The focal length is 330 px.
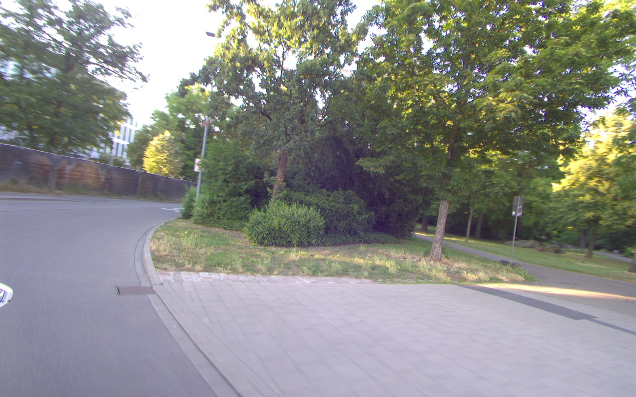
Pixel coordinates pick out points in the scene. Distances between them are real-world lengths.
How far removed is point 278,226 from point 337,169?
796cm

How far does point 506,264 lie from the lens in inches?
554

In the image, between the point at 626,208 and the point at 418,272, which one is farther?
the point at 626,208

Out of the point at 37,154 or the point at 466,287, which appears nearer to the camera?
the point at 466,287

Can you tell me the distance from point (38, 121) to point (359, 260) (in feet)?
70.3

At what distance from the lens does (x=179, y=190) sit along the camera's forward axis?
3377 centimetres

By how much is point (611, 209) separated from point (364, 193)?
77.4 feet

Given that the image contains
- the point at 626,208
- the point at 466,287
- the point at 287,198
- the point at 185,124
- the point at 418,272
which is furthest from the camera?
the point at 185,124

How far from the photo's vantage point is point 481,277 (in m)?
10.00

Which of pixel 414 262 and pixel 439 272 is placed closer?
pixel 439 272

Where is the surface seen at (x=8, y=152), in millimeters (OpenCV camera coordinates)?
(-16164, -2731, 16963)

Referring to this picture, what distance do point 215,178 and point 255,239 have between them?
542 centimetres

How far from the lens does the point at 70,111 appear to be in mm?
20545

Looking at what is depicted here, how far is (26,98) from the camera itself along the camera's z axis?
18.6m

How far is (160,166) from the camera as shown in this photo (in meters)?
35.6

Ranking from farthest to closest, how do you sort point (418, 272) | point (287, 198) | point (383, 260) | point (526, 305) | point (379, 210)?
point (379, 210), point (287, 198), point (383, 260), point (418, 272), point (526, 305)

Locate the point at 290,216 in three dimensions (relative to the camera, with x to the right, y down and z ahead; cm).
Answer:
(-95, 28, 1056)

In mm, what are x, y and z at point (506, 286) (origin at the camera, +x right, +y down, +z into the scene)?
(5273, 2154, 9185)

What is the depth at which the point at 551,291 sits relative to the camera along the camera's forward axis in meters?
9.26

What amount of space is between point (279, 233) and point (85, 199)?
17.8 meters

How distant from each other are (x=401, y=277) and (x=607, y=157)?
1268 inches

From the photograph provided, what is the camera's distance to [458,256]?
15.0 metres

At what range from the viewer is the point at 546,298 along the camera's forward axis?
26.4 ft
